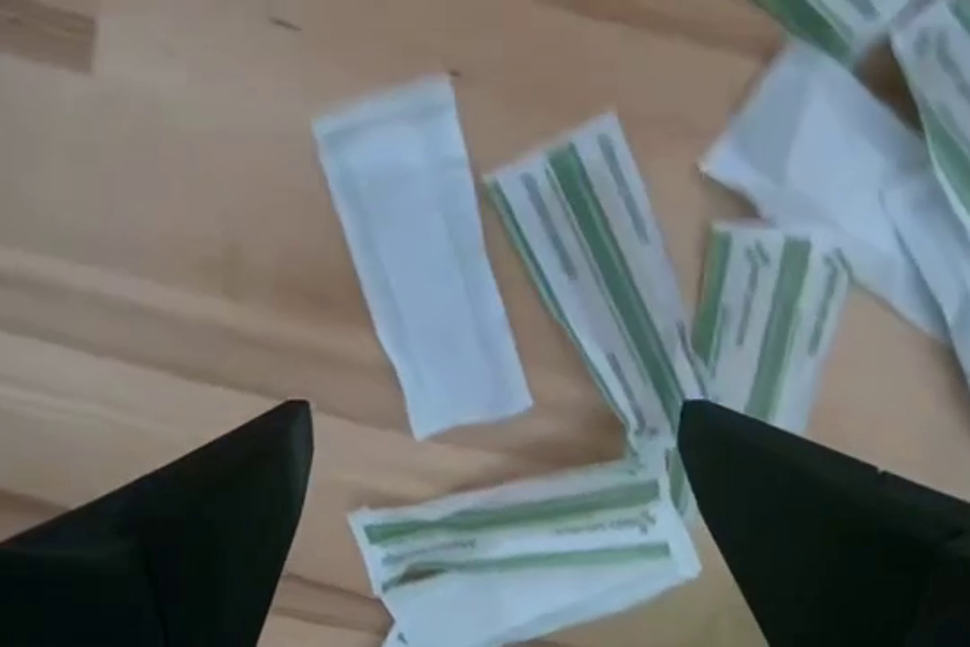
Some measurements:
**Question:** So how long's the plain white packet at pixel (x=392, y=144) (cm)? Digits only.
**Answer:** 8.6

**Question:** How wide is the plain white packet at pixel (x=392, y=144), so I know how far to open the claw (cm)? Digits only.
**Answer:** 3.2

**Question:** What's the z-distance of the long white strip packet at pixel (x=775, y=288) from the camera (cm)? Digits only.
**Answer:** 14.6

